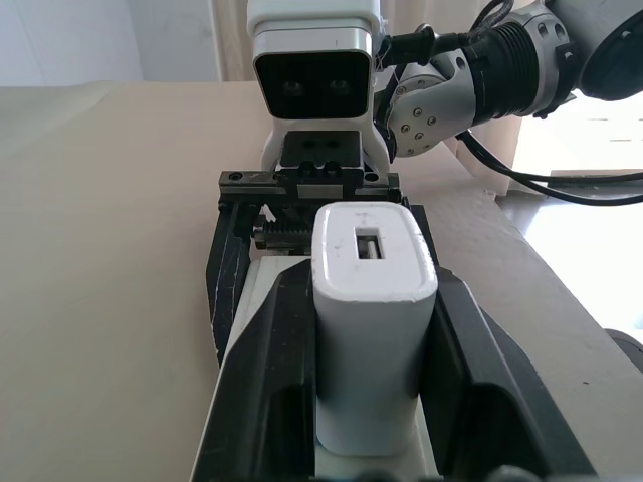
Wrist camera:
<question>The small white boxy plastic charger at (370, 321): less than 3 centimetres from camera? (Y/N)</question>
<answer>N</answer>
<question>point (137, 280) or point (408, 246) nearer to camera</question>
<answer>point (408, 246)</answer>
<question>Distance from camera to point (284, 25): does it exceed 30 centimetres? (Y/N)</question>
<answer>N</answer>
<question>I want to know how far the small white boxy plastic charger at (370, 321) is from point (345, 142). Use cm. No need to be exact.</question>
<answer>11 centimetres</answer>
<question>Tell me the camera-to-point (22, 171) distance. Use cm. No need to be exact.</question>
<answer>34 centimetres</answer>
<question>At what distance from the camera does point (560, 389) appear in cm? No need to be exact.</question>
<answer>15 centimetres</answer>
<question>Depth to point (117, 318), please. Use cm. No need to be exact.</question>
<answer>19 centimetres</answer>
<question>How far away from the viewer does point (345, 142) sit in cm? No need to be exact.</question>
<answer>17 centimetres</answer>
